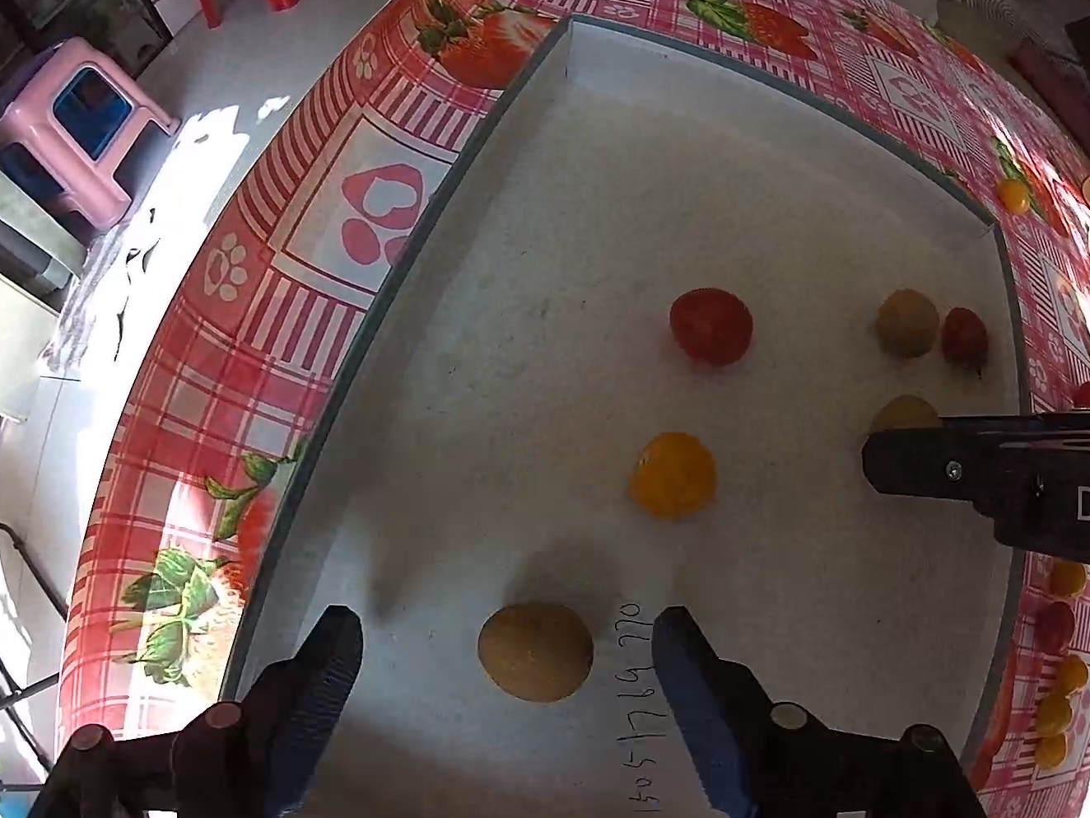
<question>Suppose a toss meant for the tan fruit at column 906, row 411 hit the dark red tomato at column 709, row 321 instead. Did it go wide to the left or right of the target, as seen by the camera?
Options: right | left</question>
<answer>left</answer>
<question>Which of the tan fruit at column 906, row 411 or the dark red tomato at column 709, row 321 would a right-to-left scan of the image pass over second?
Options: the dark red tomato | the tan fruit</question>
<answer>the dark red tomato</answer>
